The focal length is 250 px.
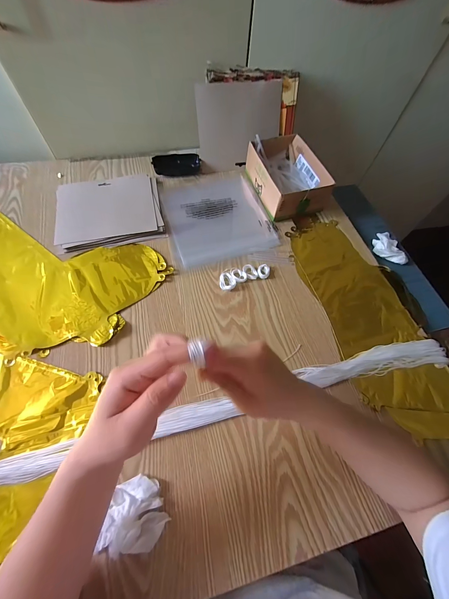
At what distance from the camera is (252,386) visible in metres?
0.219

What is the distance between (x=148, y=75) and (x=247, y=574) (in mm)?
906

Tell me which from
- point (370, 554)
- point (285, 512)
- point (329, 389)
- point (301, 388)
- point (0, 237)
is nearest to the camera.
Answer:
point (301, 388)

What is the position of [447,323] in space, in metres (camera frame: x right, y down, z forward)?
(0.426, 0.046, 0.473)

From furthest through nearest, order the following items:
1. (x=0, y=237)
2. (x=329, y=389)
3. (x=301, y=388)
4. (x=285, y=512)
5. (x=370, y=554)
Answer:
(x=0, y=237) → (x=370, y=554) → (x=329, y=389) → (x=285, y=512) → (x=301, y=388)

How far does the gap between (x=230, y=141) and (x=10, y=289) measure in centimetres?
55.3

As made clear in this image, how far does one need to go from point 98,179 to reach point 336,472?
72.3 centimetres

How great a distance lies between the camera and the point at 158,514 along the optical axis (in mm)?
298

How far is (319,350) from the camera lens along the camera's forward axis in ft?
1.343

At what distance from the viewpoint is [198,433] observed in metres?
0.343

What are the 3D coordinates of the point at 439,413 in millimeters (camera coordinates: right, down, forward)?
(323, 172, 371)

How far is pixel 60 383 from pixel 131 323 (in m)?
0.130

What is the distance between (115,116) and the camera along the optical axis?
0.601 m

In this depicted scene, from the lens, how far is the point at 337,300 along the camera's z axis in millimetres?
449

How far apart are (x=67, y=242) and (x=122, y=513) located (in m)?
0.448

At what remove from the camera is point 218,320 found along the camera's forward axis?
424mm

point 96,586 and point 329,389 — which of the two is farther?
point 329,389

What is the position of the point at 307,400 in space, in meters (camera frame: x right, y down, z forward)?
(0.088, 0.107, 0.262)

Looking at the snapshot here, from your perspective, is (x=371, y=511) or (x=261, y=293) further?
(x=261, y=293)

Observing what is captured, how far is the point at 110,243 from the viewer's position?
1.608ft

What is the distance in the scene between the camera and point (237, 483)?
1.044 ft

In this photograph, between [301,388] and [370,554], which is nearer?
[301,388]

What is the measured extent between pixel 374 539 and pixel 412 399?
267mm
